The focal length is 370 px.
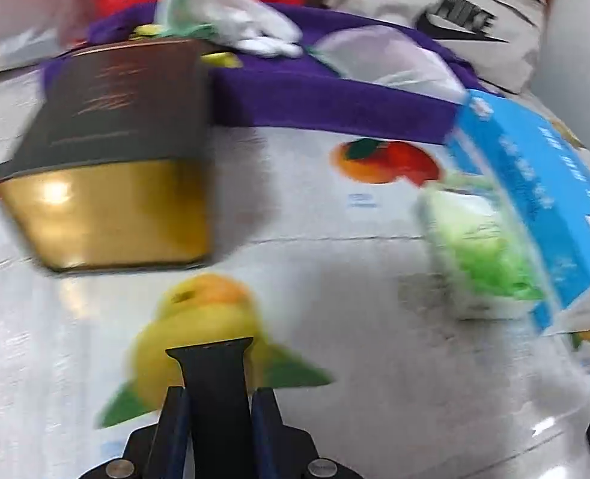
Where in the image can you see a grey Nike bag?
(453,13)

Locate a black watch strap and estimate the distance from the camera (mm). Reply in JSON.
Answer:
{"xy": [216, 368], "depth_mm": 124}

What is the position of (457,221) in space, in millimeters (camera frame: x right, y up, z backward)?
(82, 12, -173)

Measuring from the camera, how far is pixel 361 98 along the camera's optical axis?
0.23 meters

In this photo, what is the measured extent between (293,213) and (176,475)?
0.450ft

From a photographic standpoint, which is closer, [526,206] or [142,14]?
[526,206]

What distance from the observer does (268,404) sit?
10.1 cm

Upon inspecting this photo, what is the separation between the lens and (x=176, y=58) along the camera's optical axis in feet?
0.52

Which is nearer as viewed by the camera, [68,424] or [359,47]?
[68,424]

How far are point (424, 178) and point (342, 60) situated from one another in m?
0.14

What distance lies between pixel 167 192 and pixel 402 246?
121mm

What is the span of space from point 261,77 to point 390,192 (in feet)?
0.34

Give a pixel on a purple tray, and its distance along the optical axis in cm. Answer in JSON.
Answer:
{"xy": [345, 98], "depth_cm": 22.8}

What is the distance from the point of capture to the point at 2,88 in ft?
0.84

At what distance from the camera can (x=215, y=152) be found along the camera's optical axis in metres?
0.21

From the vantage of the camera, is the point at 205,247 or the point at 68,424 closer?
the point at 68,424

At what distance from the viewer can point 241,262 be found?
0.16 metres

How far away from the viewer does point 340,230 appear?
0.610 ft

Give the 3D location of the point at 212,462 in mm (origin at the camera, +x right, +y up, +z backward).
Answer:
(-25, -72, -101)

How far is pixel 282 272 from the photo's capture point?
0.16 meters
